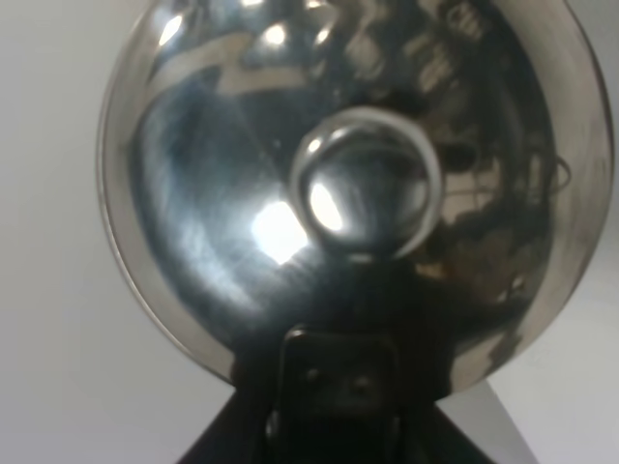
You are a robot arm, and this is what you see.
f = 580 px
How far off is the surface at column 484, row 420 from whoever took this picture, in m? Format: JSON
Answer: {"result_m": 0.345}
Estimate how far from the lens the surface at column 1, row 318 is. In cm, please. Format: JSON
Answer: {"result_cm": 27.6}
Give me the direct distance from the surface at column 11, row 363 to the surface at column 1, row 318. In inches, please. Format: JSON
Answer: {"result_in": 0.9}
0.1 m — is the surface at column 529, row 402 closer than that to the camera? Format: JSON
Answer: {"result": false}
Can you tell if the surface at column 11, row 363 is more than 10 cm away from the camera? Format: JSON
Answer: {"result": true}
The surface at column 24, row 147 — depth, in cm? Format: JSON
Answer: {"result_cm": 27.4}
